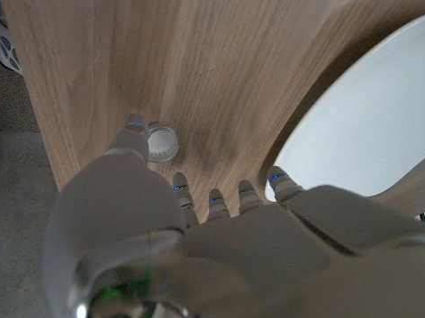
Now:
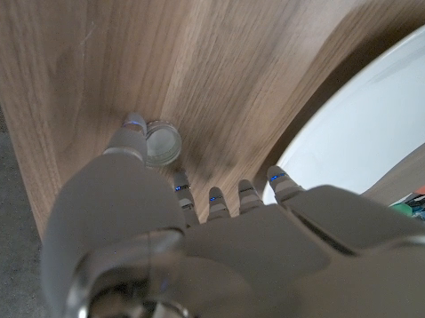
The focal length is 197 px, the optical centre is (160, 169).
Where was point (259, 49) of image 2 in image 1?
[242, 58]
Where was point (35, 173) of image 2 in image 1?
[61, 167]
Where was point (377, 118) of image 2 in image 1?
[383, 114]
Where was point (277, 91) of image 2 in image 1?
[268, 93]
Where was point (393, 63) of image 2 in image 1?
[384, 61]
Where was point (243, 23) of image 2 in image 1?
[223, 39]
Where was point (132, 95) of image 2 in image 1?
[133, 103]
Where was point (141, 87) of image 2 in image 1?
[140, 96]
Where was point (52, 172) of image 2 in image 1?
[75, 167]
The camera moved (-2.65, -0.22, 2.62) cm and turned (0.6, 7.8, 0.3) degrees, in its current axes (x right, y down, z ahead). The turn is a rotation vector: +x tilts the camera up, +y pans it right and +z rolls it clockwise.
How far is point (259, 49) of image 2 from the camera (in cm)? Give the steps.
Same point in image 1: (242, 58)
Lens distortion: small, but non-square pixels can throw off triangulation
Estimated depth ≈ 13.8 cm
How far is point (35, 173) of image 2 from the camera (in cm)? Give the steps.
Same point in image 1: (61, 167)
Lens distortion: small
Corrected for the turn = (61, 167) rotated by (-0.6, -7.8, -0.3) degrees = (25, 170)
Shift in x = 25 - 35 = -10 px
Pixels from centre = 25 - 160 = -135 px
Depth = (focal length × move right - pixels from centre × move ahead) / shift = (197 × (-2.65) - (-135) × 2.62) / (-10) = (-522.05 - (-353.7)) / (-10) = -168.35 / (-10) = 16.8 cm
